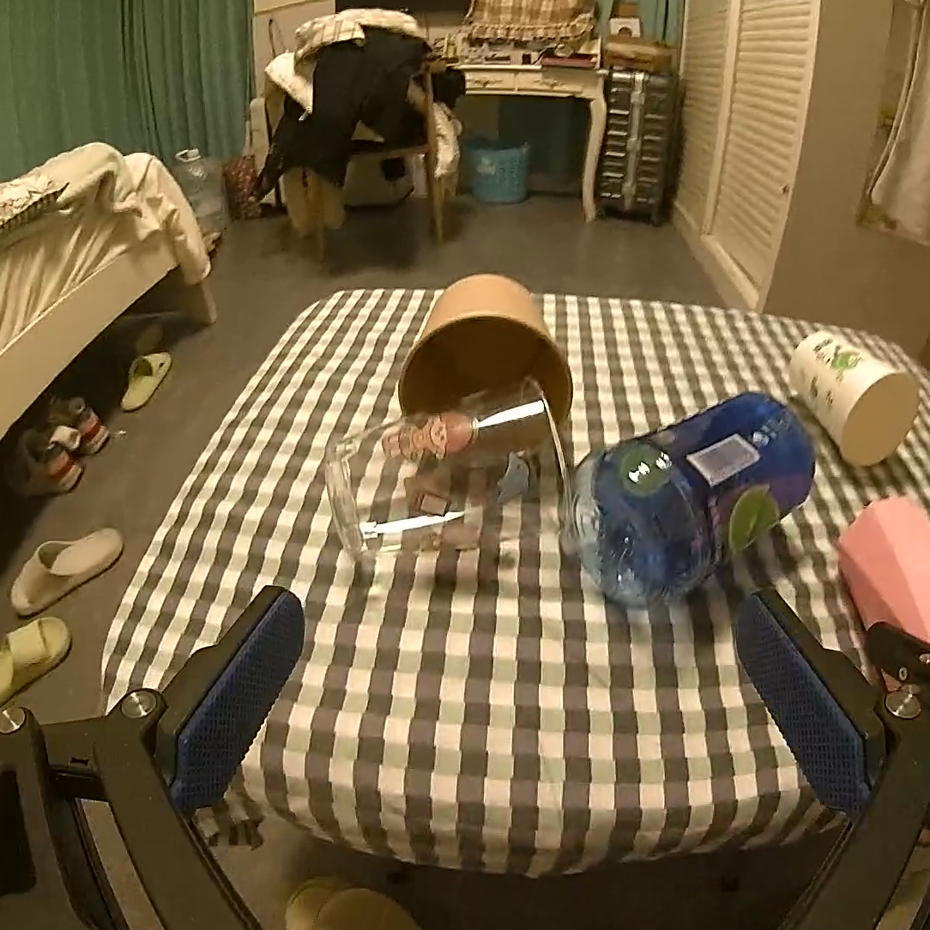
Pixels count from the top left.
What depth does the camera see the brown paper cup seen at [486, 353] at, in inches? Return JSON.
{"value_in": 10.5}
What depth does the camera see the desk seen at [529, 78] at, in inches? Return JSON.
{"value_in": 72.5}
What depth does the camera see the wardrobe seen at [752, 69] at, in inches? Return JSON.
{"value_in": 50.8}
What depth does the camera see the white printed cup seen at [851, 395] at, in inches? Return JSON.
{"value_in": 10.7}
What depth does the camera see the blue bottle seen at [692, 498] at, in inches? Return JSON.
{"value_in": 7.4}
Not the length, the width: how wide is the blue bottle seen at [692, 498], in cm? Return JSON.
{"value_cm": 5.9}
